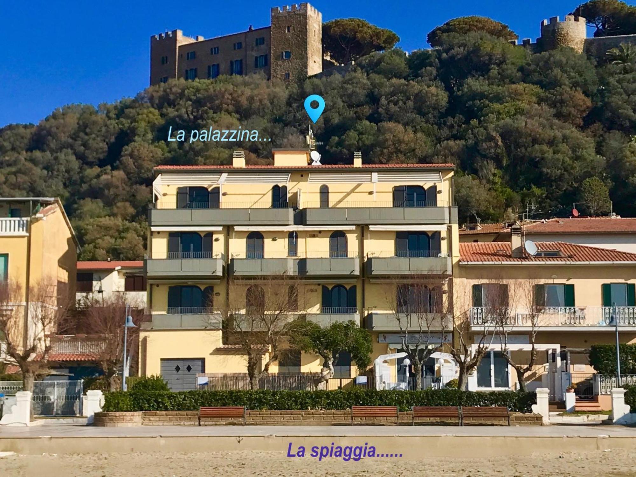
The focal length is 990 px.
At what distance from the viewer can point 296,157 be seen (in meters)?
52.0

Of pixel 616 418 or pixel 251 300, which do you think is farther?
pixel 251 300

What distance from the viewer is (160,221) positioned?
161 ft

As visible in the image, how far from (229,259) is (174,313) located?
151 inches

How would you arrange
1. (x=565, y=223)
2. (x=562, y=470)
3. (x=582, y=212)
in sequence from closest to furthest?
1. (x=562, y=470)
2. (x=565, y=223)
3. (x=582, y=212)

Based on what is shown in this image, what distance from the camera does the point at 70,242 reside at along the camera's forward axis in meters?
54.4

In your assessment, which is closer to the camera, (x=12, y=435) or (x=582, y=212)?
(x=12, y=435)

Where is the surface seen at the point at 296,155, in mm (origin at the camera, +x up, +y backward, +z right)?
(4407, -52031, -1133)

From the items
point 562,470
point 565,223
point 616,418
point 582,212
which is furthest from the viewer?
point 582,212

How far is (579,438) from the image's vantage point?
2859 cm

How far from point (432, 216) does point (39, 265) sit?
1940 cm

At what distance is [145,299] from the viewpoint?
54.9 m

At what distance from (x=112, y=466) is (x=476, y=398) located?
44.6 ft

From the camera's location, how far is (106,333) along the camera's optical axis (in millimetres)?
44812

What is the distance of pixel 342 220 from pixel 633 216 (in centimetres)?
3688

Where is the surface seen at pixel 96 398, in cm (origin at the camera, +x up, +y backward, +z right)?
(-599, -3694, -829)

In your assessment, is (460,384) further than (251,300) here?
No

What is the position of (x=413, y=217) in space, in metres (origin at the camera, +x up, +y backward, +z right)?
(1.06, -48.75, 4.71)

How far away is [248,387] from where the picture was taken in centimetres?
4106

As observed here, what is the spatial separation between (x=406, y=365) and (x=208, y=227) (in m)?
12.0

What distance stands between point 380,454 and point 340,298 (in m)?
20.3

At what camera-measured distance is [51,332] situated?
46.2 m

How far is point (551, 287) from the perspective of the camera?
1844 inches
